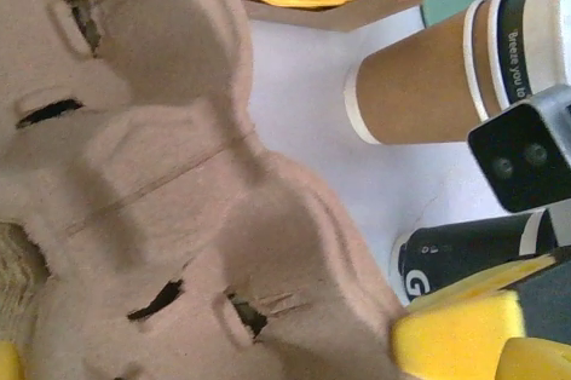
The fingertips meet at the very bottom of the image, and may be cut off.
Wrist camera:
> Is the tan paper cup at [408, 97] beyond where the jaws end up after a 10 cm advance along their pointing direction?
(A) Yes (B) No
A
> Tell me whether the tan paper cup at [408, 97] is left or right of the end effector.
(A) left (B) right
B
